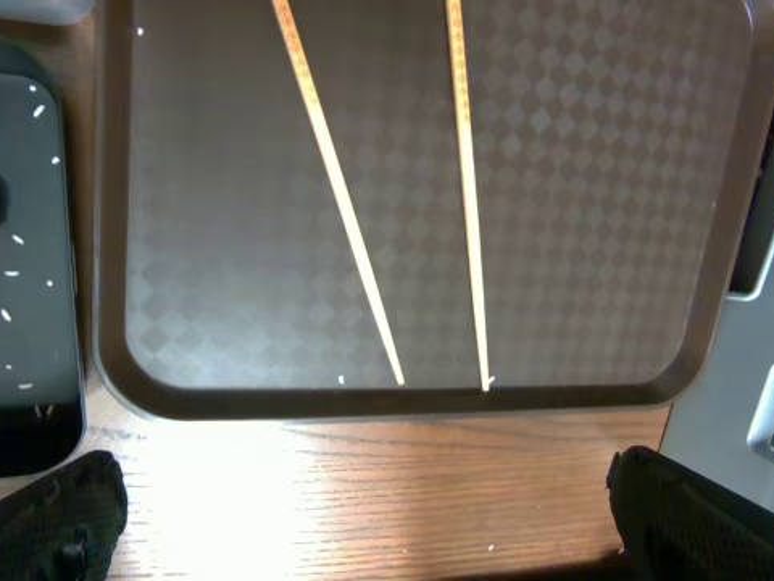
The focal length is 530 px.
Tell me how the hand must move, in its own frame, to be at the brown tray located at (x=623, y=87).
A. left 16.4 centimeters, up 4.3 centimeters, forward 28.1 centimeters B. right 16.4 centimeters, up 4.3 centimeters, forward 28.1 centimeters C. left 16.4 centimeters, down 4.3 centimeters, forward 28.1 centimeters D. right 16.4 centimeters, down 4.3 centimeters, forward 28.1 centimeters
B
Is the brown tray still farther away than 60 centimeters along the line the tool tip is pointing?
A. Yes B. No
B
